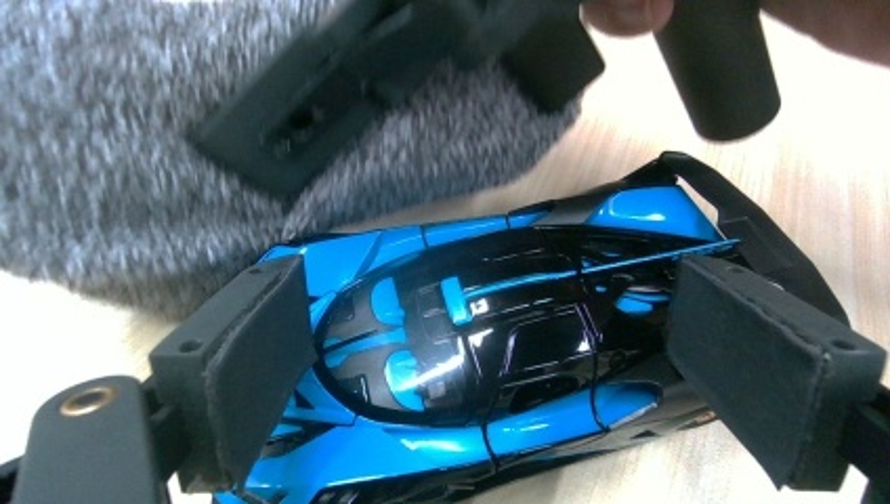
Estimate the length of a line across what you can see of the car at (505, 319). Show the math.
Actual size ≈ 6.3 cm
Edges: (482, 218), (541, 470)
Size in pixels = √((541 - 482)² + (470 - 218)²) = 259 px
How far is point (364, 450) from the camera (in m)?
0.09
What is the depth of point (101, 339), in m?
0.13
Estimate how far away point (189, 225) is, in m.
0.11
